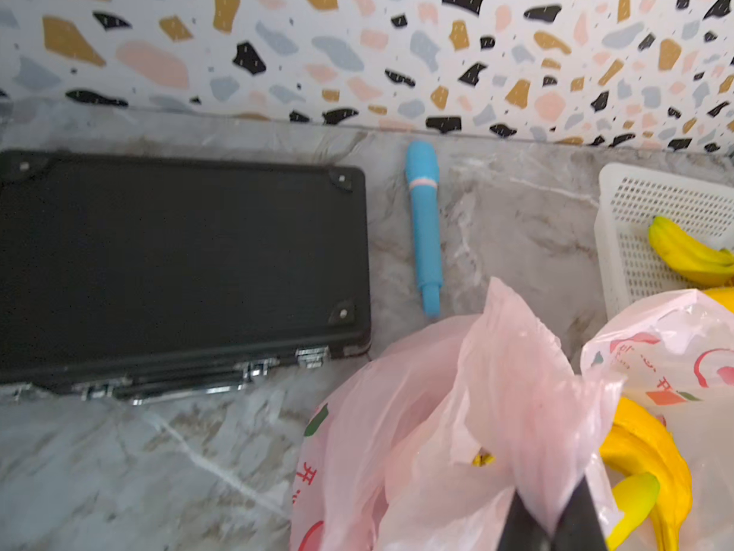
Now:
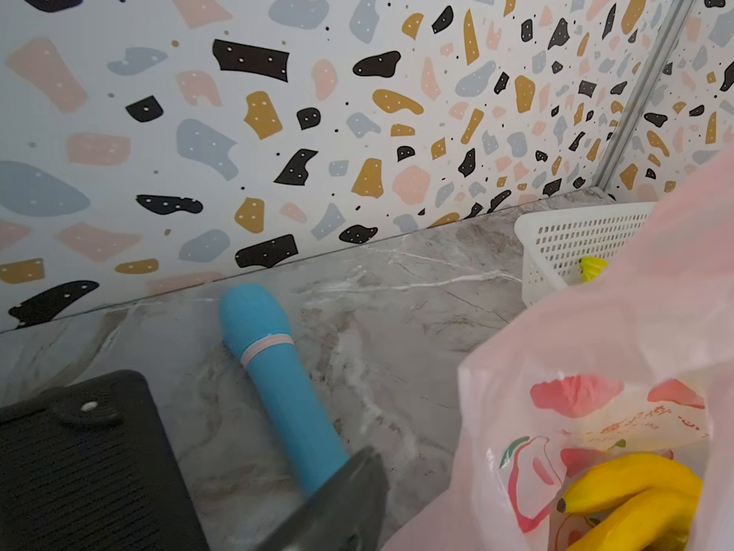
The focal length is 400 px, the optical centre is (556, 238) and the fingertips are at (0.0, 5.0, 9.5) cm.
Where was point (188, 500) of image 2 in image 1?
[367, 245]
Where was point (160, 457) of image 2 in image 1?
[361, 217]
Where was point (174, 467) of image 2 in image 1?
[365, 226]
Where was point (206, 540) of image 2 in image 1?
[368, 267]
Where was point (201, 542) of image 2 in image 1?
[367, 267]
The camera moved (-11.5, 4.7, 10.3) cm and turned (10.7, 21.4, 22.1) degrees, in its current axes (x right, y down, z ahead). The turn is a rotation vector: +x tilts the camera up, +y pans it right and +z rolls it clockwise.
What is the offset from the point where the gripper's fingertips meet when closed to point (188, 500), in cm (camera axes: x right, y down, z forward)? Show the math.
In image 1: (367, 245)
Lens distortion: small, but non-square pixels can throw off triangulation
Depth by eye ≈ 21.9 cm
Right of the camera ≈ -20.2 cm
Down from the camera ≈ 13.5 cm
Offset = (right, down, depth) - fingertips = (-20.2, 13.5, 21.9) - (0.0, 5.0, 9.5) = (-20.2, 8.5, 12.4) cm
Between the fingers? no
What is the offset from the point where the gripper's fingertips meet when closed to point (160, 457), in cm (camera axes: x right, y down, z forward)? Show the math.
In image 1: (361, 217)
Lens distortion: small, but non-square pixels can throw off triangulation
Depth by eye ≈ 22.6 cm
Right of the camera ≈ -22.4 cm
Down from the camera ≈ 11.6 cm
Offset = (right, down, depth) - fingertips = (-22.4, 11.6, 22.6) - (0.0, 5.0, 9.5) = (-22.4, 6.6, 13.1) cm
Between the fingers? no
